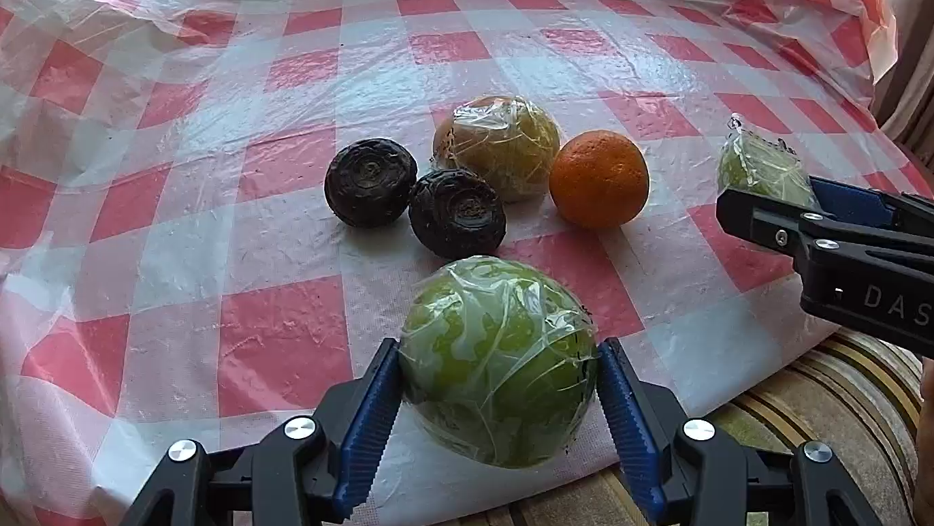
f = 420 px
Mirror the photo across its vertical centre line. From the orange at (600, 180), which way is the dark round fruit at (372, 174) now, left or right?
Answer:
right
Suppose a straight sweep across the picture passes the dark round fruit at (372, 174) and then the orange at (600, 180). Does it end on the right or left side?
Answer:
right
